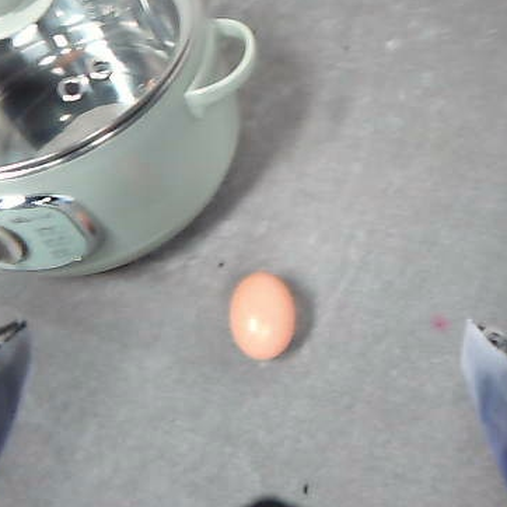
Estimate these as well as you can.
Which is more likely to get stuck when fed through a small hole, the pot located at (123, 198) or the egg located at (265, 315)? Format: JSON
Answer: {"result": "the pot"}
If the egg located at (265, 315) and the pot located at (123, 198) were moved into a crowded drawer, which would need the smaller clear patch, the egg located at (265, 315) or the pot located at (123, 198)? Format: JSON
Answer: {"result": "the egg"}
